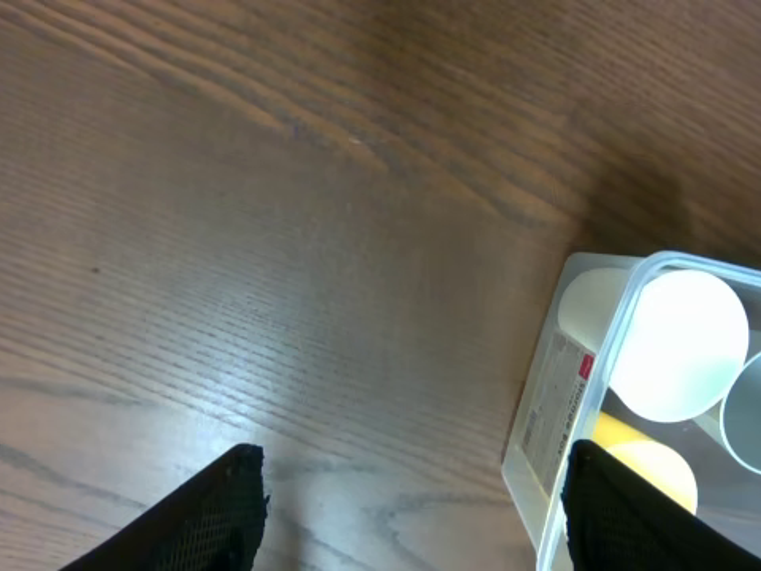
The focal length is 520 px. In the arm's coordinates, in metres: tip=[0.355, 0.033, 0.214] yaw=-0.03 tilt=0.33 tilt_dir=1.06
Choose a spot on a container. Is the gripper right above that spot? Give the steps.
Container: pixel (753, 506)
Where the gripper would land: (343, 282)
Error right in the image ~ 0.311 m
Error up in the image ~ -0.179 m
Image right, in the arm's axes = (cos(yaw), sin(yaw)) = (cos(-0.03), sin(-0.03)) = (1.000, -0.030)
Image up, in the arm's axes = (-sin(yaw), cos(yaw)) = (0.030, 1.000)
Move = error right * image right + error up * image up = 0.311 * (1.000, -0.030) + (-0.179) * (0.030, 1.000) = (0.306, -0.188) m
Goal = tip + move = (0.355, 0.033) + (0.306, -0.188) = (0.661, -0.155) m
Distance to move = sqrt(0.306**2 + (-0.188)**2) = 0.359 m
Lined up (within 0.02 m)? 0.359 >= 0.02, so no
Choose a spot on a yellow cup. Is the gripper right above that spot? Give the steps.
Yellow cup: pixel (641, 452)
Where the gripper would land: (343, 282)
Error right in the image ~ 0.150 m
Error up in the image ~ -0.080 m
Image right, in the arm's axes = (cos(yaw), sin(yaw)) = (cos(-0.03), sin(-0.03)) = (1.000, -0.030)
Image up, in the arm's axes = (-sin(yaw), cos(yaw)) = (0.030, 1.000)
Move = error right * image right + error up * image up = 0.150 * (1.000, -0.030) + (-0.080) * (0.030, 1.000) = (0.148, -0.085) m
Goal = tip + move = (0.355, 0.033) + (0.148, -0.085) = (0.503, -0.052) m
Distance to move = sqrt(0.148**2 + (-0.085)**2) = 0.171 m
Lined up (within 0.02 m)? 0.171 >= 0.02, so no
